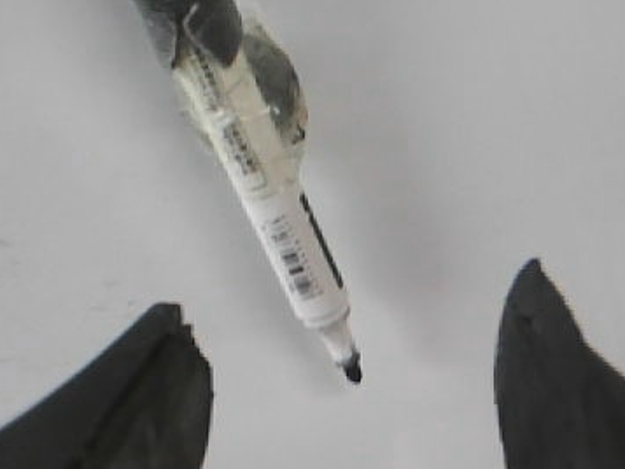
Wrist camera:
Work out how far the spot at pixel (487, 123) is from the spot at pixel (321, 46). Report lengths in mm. 49 millimeters
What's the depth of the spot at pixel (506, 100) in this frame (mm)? 222 millimeters
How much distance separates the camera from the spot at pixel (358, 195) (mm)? 230 millimeters
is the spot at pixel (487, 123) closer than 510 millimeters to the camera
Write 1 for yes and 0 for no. 1
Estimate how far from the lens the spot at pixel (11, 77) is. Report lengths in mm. 214 millimeters
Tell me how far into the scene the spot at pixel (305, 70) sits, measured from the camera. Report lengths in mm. 217 millimeters
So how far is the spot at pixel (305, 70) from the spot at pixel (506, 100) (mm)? 54 millimeters
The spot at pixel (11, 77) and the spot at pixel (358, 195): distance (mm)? 92 millimeters
